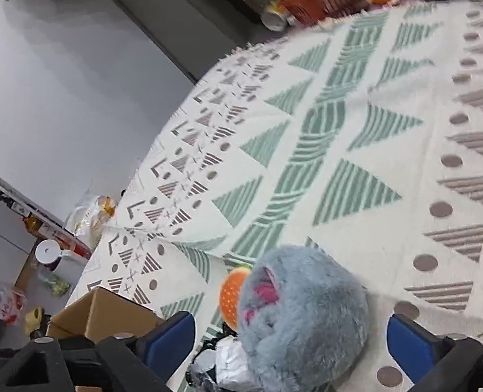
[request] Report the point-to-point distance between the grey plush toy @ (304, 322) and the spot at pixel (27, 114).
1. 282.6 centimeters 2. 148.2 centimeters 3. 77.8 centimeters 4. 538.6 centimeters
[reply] 2.
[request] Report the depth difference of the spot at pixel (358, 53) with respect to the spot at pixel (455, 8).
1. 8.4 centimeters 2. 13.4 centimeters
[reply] 1.
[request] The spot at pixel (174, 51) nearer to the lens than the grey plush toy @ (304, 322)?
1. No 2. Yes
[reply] 1.
